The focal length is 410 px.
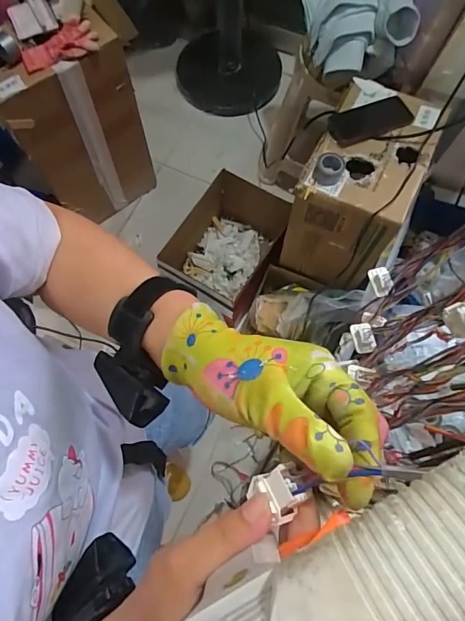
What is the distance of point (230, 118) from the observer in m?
1.570

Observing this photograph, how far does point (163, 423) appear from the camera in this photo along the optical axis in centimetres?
60.8

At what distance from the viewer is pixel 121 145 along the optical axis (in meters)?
1.285

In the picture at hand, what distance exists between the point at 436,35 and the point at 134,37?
1.177 meters

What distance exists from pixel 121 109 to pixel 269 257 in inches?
23.29

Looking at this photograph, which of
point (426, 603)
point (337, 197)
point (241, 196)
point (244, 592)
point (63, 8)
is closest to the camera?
point (426, 603)

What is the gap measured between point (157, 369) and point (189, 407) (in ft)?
1.335

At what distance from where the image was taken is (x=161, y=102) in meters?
1.588

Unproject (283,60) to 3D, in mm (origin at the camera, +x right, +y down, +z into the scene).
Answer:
(206, -1035, 1689)

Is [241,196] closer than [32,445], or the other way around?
[32,445]

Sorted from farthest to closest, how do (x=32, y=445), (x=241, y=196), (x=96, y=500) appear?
(x=241, y=196) > (x=96, y=500) > (x=32, y=445)

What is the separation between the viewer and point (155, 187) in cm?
147.5

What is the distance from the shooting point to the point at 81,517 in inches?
12.39

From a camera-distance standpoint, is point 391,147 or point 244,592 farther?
point 391,147

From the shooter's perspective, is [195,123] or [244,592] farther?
[195,123]

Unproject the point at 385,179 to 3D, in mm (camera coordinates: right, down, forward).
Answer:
(298, -258, 818)

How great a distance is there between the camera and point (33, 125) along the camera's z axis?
967mm

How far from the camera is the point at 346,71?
1007mm

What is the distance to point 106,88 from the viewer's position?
1040 mm

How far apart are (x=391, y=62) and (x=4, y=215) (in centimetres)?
107.3

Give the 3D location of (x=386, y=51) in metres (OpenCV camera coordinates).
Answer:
(0.363, -0.617, 0.986)

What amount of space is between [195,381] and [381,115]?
833mm

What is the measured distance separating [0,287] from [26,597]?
191mm
